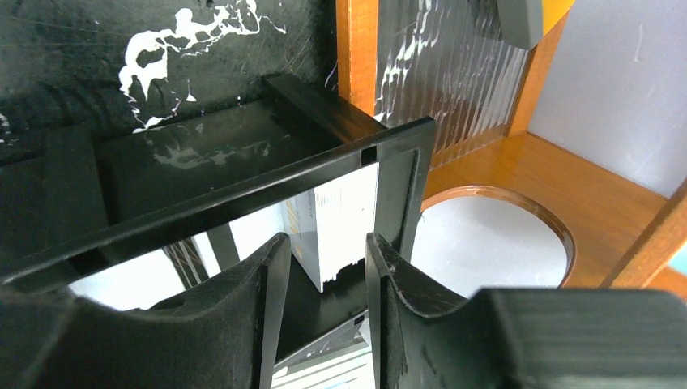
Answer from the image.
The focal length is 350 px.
Estimate the camera's range to the pale card at pixel x=343, y=226. In cm, please.
Answer:
17.8 cm
What's the z-distance of the spot at pixel x=640, y=146 from the camera (cm)?
Answer:
25.0 cm
If I'm looking through this camera, how far away is the spot at pixel x=646, y=66 (cm)?
Answer:
24.1 cm
Please tell me the depth of the spot at pixel x=591, y=88 as seen from the camera. In cm, please.
Answer:
26.8 cm
